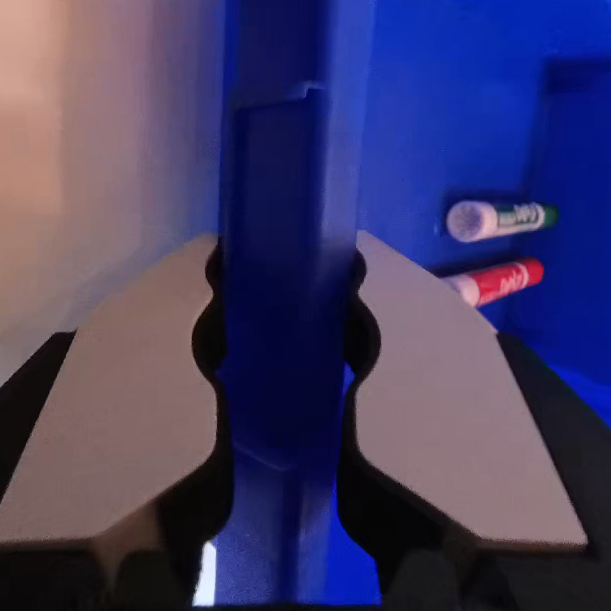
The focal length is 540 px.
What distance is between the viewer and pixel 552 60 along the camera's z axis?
0.304 m

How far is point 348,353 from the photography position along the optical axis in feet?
0.361

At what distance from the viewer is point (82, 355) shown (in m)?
0.089

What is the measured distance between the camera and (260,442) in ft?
0.408

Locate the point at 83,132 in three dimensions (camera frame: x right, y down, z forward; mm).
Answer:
(-52, -40, 120)

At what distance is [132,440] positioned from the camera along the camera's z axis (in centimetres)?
7.5

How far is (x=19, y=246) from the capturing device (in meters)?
0.116

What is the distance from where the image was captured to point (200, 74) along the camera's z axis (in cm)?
14.0

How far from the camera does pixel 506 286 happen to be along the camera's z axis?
270 mm

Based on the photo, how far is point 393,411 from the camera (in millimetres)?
81
